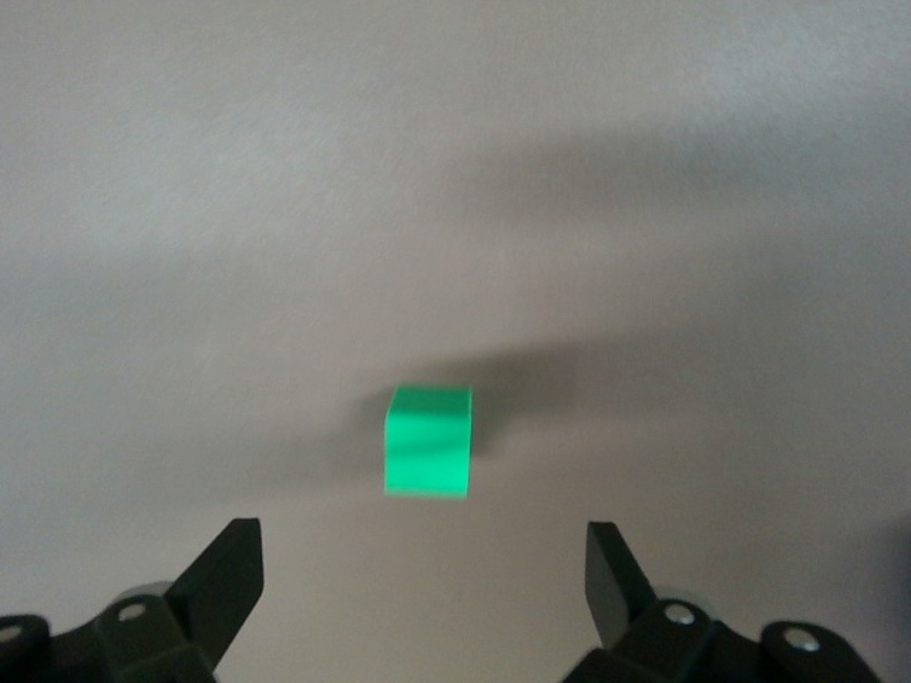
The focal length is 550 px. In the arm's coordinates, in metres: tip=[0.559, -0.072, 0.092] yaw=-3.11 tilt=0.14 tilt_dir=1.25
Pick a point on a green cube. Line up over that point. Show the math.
Green cube: pixel (429, 441)
Where the gripper would land: (440, 477)
Error right in the picture ≈ -0.005 m
Error up in the picture ≈ 0.015 m
Picture right, in the arm's axes = (cos(yaw), sin(yaw)) = (cos(-3.11), sin(-3.11)) = (-1.000, -0.032)
Picture up, in the arm's axes = (-sin(yaw), cos(yaw)) = (0.032, -1.000)
Move = error right × picture right + error up × picture up = -0.005 × (-1.000, -0.032) + 0.015 × (0.032, -1.000) = (0.005, -0.015) m
New position = tip + move = (0.559, -0.072) + (0.005, -0.015) = (0.564, -0.087) m
Distance to move = √(0.005² + (-0.015)²) = 0.016 m
Lined up to begin with (within 0.02 m)? 0.016 < 0.02, so yes
